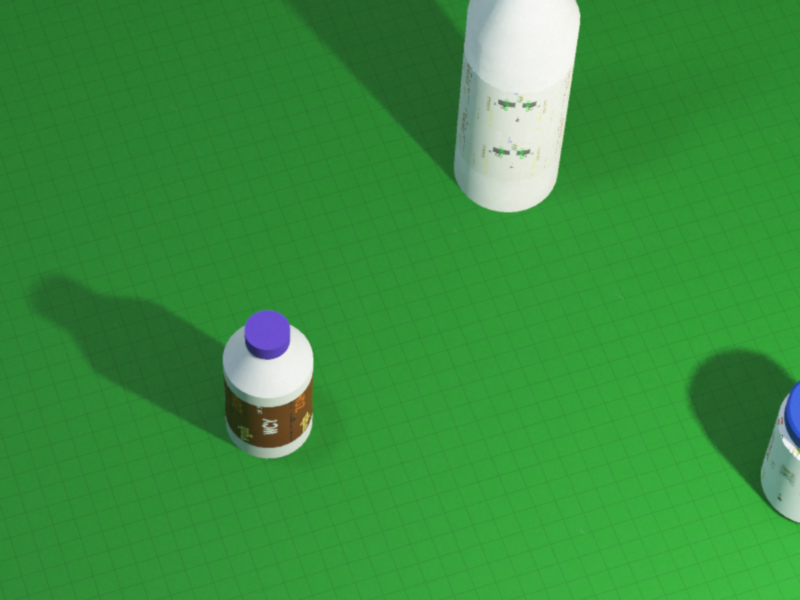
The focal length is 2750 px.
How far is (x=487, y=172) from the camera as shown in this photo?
77.06 inches

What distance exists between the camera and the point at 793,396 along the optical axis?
1.80 meters

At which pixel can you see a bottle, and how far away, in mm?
(268, 386), 1809 mm

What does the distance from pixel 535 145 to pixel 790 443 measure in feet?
0.94

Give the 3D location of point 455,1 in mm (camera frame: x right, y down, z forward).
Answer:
(42, -227, 2091)

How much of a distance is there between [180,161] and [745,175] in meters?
0.41

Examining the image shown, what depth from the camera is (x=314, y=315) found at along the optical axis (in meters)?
1.95

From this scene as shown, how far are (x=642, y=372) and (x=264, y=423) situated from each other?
0.909 feet

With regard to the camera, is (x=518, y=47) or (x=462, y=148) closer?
(x=518, y=47)

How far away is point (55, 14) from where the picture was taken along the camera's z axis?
207.3 centimetres

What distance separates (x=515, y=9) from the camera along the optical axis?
1.81 m

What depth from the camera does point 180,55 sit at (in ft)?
6.75

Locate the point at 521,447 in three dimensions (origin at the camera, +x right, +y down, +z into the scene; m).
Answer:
(0.084, 0.102, 1.896)

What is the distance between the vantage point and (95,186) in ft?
6.54

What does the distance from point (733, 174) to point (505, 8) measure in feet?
0.94

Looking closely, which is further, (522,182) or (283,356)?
(522,182)

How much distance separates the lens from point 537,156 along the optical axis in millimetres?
1941

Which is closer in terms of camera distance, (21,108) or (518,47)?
(518,47)
